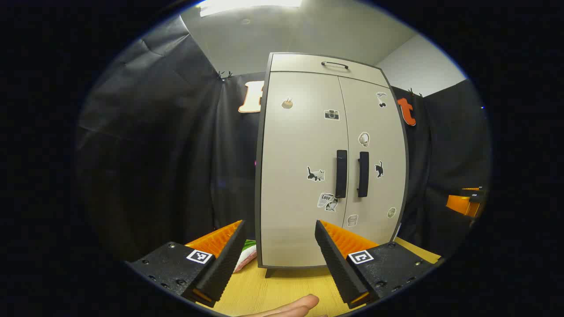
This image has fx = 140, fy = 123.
Okay, the spot at pixel (248, 99) versus the spot at pixel (277, 130): which one's closer to the camera?
spot at pixel (277, 130)
Distance of the shoe cabinet near (304, 176) from the lens, in inches? No need to be exact. Leave out the unit.
15
How far off is the spot at pixel (226, 114) from whoever took this picture, in inches? No need to be exact. Leave out the unit.
34
Report the point-to-point distance between the shoe cabinet near (304, 176) and the spot at pixel (327, 197). [inches] No need to be exact. Leave out the unit.
4
Report the depth value at the spot at pixel (327, 197). [inches] No need to be exact. Leave out the unit.
15
the spot at pixel (221, 238) further than 2 inches from cam
Yes
Camera-to-spot at pixel (401, 141) range, in inches? No need to be exact. Leave out the unit.
15
please estimate depth for the spot at pixel (336, 156)
[inches] No need to be exact. Leave out the unit.
15
